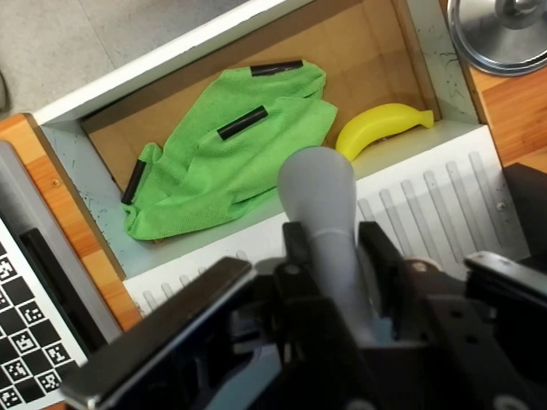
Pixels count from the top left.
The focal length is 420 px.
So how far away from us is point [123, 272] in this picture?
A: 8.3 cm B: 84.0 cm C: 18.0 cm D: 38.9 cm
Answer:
D
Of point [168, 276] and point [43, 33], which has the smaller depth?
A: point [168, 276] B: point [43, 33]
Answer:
A
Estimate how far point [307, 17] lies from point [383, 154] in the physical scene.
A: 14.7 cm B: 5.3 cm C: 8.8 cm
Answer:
A
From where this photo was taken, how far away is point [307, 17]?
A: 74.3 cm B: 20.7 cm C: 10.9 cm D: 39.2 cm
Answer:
D
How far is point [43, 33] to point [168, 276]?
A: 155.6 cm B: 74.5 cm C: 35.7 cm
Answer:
B
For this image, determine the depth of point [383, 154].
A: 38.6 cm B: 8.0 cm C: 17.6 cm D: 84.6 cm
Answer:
A
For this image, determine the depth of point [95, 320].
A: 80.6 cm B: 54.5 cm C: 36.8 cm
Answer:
C
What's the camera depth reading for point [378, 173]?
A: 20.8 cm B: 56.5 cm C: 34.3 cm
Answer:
C
